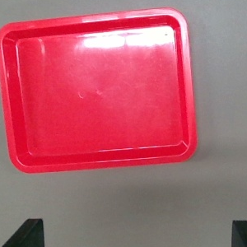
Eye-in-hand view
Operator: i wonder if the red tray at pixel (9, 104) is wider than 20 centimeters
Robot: yes
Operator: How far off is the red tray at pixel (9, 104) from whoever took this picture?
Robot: roughly 55.8 centimeters
